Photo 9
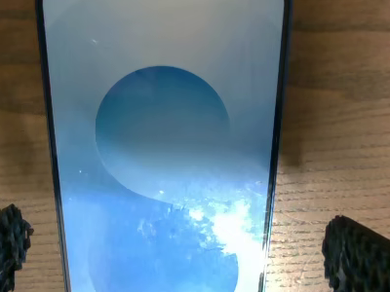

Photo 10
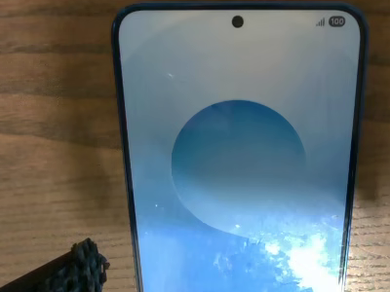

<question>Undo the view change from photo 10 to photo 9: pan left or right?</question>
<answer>left</answer>
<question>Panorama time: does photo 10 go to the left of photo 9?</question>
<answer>yes</answer>
